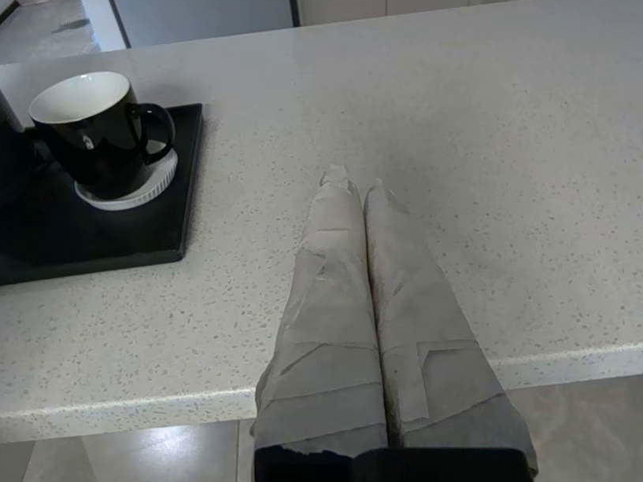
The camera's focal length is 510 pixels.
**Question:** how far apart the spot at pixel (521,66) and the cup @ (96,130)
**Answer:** 432 millimetres

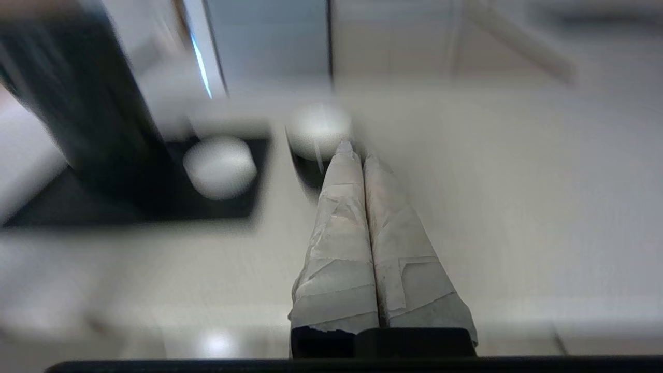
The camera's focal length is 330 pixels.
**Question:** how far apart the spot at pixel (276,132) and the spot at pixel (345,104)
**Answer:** 151 millimetres

